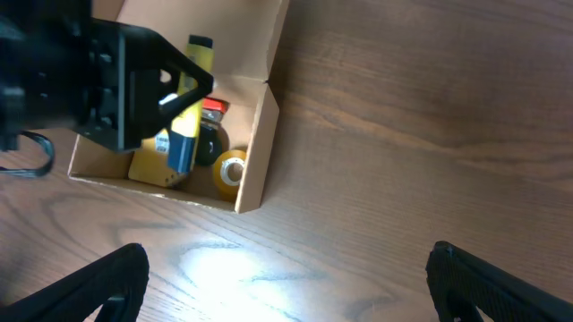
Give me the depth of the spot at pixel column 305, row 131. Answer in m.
It's about 0.380 m away.
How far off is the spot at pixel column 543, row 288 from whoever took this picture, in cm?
The camera is 32.5 cm from the spot at pixel column 543, row 288.
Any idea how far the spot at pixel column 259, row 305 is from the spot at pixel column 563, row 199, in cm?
Straight line: 38.1 cm.
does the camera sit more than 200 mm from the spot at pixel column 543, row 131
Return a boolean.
True
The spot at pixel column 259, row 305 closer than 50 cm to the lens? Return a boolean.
True
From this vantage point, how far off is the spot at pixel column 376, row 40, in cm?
Roughly 38.3 cm.
